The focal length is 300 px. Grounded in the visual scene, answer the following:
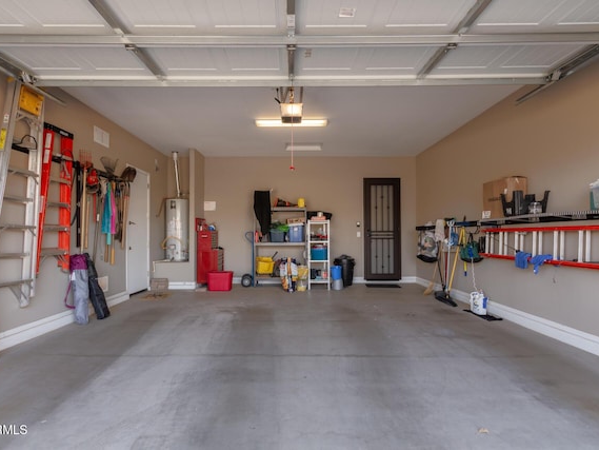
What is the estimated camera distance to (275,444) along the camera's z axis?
1744 millimetres

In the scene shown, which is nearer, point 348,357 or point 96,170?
point 348,357

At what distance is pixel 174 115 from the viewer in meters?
4.62

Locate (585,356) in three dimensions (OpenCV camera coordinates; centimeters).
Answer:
(279, 128, 301)

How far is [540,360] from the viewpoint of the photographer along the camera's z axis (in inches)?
115

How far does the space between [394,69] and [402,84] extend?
27cm

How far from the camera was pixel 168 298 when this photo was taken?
5.48 m

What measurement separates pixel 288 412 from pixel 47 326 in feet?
11.0

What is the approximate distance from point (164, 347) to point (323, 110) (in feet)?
12.5

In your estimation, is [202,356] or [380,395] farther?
[202,356]

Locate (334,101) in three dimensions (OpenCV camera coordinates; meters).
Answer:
(0.48, -1.73, 4.22)

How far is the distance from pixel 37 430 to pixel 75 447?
378 millimetres

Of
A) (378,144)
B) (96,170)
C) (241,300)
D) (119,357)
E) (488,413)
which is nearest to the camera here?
(488,413)

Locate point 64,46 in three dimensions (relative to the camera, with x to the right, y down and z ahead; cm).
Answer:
(-207, -157, 256)

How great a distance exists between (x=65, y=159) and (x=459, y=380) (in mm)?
5001

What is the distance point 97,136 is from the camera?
177 inches

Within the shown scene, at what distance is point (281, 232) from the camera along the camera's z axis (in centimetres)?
681

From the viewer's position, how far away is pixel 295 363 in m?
2.81

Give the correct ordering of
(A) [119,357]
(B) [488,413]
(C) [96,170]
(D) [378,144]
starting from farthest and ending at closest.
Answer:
1. (D) [378,144]
2. (C) [96,170]
3. (A) [119,357]
4. (B) [488,413]

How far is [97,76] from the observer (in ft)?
10.0

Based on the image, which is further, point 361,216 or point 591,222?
point 361,216

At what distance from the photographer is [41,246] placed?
3446mm

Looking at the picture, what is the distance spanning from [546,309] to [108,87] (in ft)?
19.5
